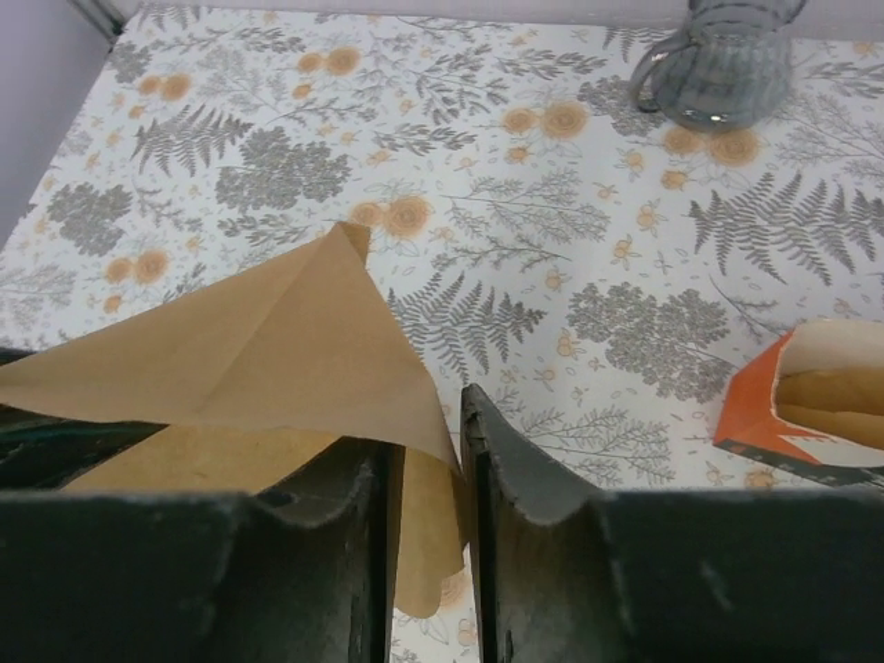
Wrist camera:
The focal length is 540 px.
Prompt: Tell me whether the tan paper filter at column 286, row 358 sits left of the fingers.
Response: Yes.

